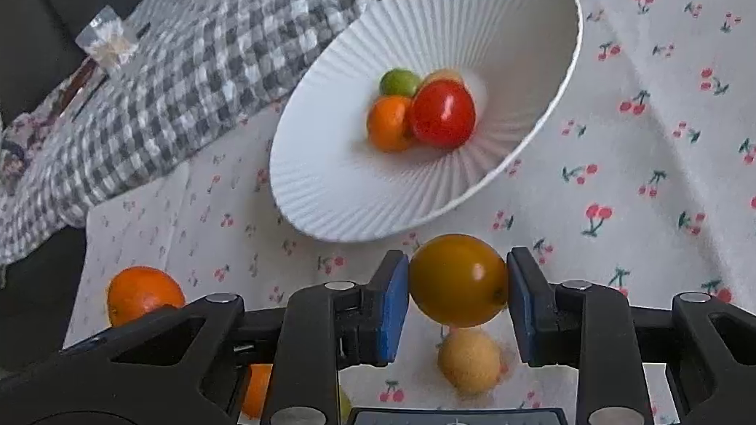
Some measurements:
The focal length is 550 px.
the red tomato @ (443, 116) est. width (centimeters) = 3.7
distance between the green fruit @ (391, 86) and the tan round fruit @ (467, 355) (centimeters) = 18.7
